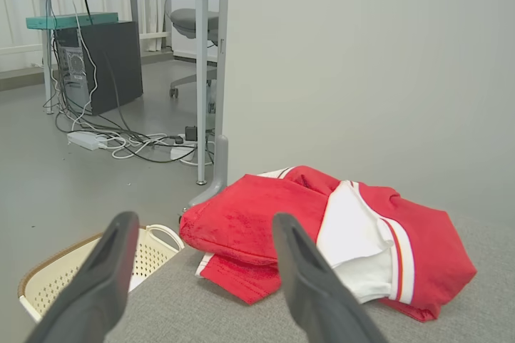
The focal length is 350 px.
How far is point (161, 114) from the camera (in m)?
1.906
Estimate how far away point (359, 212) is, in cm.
31.3
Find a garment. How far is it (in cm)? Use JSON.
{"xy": [386, 239], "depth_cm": 28.7}
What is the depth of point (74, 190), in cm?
120.9
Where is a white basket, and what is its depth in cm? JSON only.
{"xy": [47, 279], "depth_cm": 64.9}
